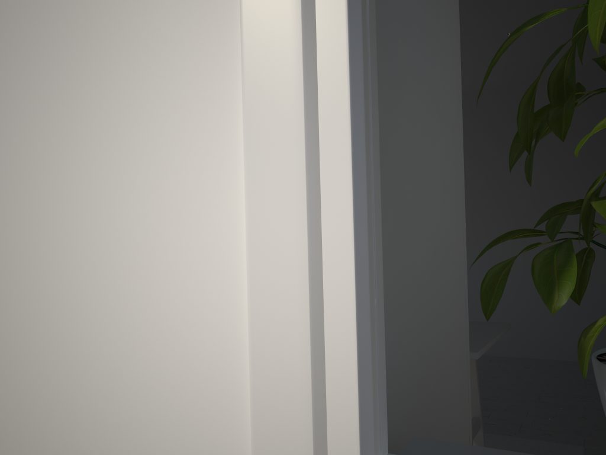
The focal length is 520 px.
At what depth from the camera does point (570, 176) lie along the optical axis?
470 cm

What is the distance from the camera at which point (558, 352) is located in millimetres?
4758

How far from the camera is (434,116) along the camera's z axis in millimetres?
780

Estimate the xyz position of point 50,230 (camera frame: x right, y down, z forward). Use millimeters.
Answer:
(-192, -13, 399)

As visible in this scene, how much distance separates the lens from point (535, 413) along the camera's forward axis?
3.24 meters

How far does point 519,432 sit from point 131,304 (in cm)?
306

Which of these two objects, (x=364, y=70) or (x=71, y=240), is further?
(x=71, y=240)

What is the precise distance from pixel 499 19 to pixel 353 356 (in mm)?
3869

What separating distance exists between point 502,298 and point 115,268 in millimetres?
5075

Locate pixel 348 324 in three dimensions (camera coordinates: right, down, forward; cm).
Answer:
(2, 4, 27)

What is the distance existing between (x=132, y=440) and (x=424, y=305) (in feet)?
1.48

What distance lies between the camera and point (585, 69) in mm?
4599

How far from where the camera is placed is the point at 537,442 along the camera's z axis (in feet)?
9.00

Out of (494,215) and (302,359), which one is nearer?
(302,359)

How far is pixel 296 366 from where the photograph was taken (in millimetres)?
286

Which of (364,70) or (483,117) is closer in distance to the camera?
(364,70)

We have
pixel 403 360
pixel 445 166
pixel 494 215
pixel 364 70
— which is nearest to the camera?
pixel 364 70

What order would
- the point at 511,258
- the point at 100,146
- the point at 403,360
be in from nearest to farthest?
the point at 100,146, the point at 511,258, the point at 403,360

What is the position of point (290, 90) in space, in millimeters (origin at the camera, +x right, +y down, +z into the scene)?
(-7, -86, 286)

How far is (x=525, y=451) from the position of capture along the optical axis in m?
2.63

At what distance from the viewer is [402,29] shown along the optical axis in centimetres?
66

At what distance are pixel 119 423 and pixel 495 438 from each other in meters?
2.86

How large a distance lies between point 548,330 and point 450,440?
177 inches
